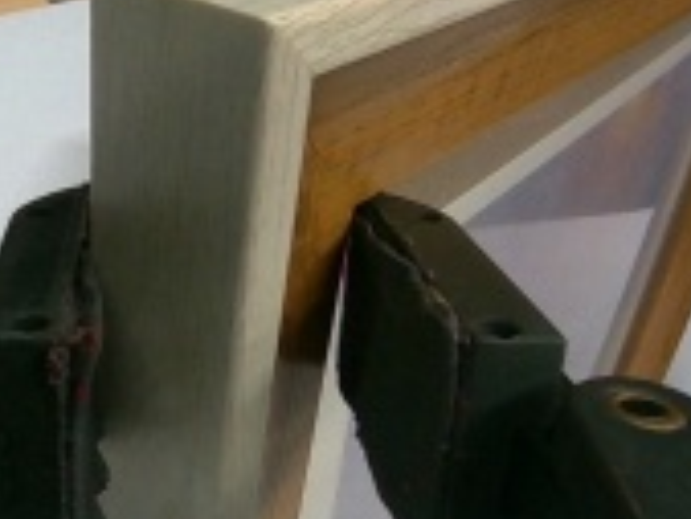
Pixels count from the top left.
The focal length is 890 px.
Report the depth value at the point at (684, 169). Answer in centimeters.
25.7
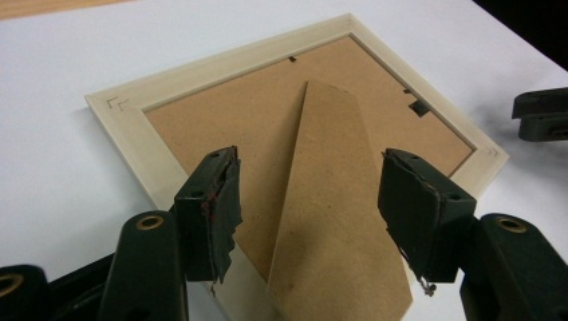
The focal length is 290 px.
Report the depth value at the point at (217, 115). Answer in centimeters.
19.9
